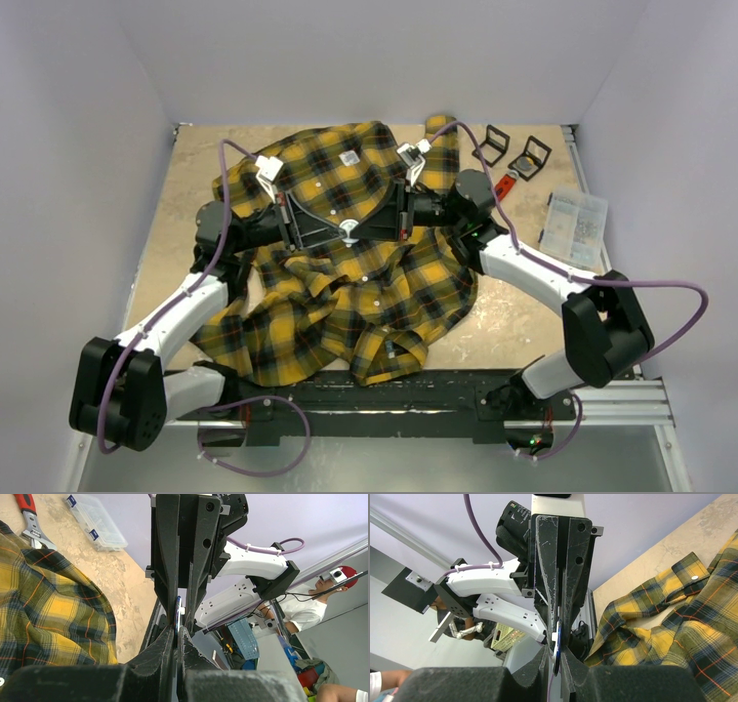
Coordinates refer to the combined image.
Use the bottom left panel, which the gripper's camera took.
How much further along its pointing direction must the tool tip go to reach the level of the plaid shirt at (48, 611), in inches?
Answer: 5.7 in
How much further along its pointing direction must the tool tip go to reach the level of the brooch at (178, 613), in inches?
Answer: 0.6 in
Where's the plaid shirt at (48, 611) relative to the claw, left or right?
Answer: left
